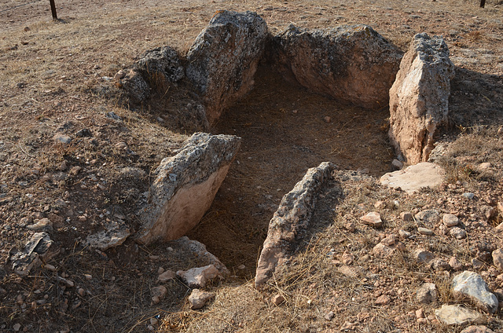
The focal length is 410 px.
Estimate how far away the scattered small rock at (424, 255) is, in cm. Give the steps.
Opposite edges: (413, 255), (433, 255)
True size ~ 16.7 cm
Size in the image = 433 - 413 = 20 px
Distance = focal length * true size / size in the image = 410 * 16.7 / 20 = 342.4 cm
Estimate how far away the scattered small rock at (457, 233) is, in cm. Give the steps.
Opposite edges: (449, 233), (466, 233)
True size ~ 14.0 cm
Size in the image = 466 - 449 = 17 px
Distance = focal length * true size / size in the image = 410 * 14.0 / 17 = 337.6 cm
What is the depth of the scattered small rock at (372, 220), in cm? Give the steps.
Opposite edges: (360, 217), (382, 224)
True size ~ 21.0 cm
Size in the image = sqrt((382 - 360)**2 + (224 - 217)**2) = 23 px
Distance = focal length * true size / size in the image = 410 * 21.0 / 23 = 374.3 cm
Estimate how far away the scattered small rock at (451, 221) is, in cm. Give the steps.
Opposite edges: (442, 220), (458, 220)
True size ~ 14.1 cm
Size in the image = 458 - 442 = 16 px
Distance = focal length * true size / size in the image = 410 * 14.1 / 16 = 361.3 cm
